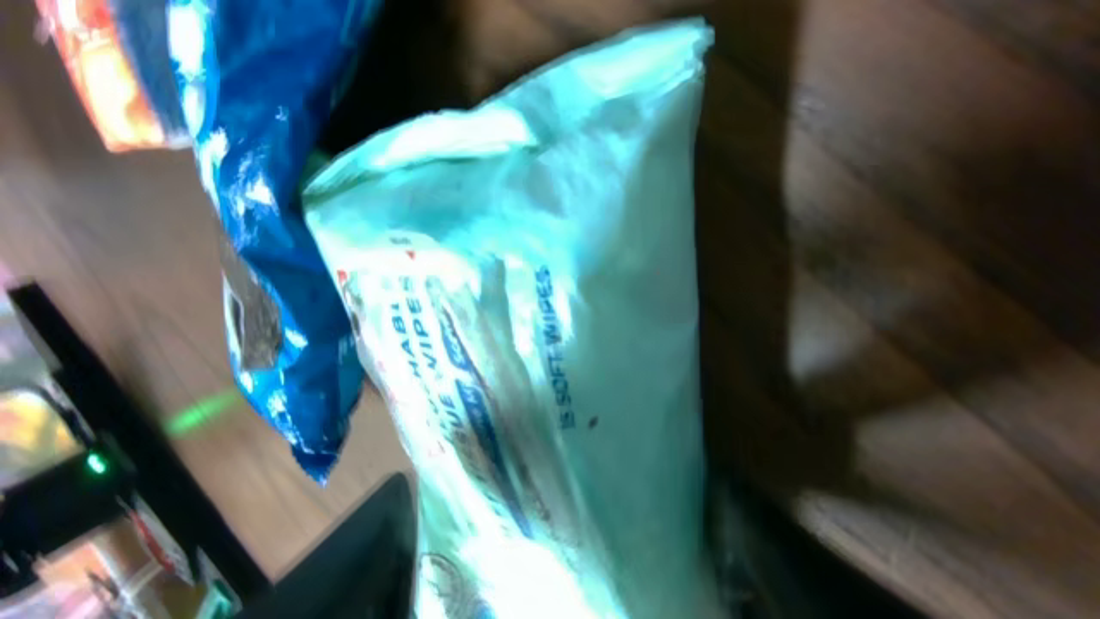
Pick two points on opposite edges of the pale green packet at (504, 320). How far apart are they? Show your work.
True size ≈ 4.9 cm
Edge pixels: (353, 323), (696, 318)
Size in the image = √((696 - 353)² + (323 - 318)²) = 343 px
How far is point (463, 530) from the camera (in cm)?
8.4
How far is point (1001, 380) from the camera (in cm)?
6.8
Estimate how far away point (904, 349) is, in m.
0.074
